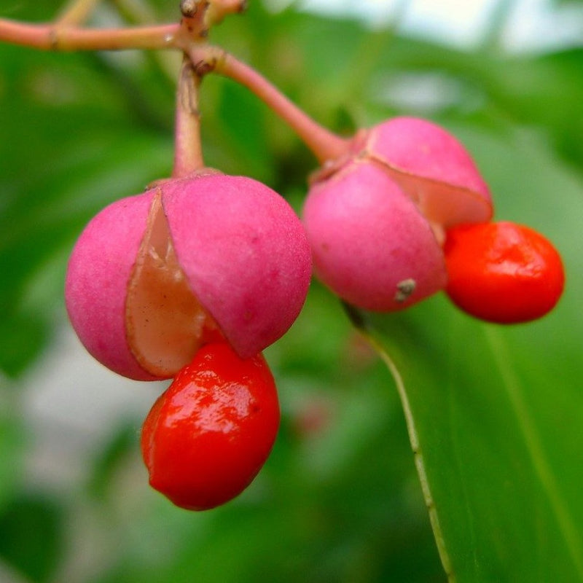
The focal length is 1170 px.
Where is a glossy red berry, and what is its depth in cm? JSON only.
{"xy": [211, 428], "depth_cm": 4.9}
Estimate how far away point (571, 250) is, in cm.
7.2
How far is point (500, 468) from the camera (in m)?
0.058
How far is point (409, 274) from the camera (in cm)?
5.5
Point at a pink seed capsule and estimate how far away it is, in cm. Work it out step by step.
Pixel: (187, 275)
Edges: (69, 314), (303, 235)
Size in pixels = sqrt((303 - 69)^2 + (314 - 235)^2) = 247 px
True size ≈ 1.0 cm
Depth = focal length * true size / size in pixels = 1170 * 1.0 / 247 = 4.7 cm
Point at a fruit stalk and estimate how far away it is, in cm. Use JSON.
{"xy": [272, 100], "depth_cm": 5.7}
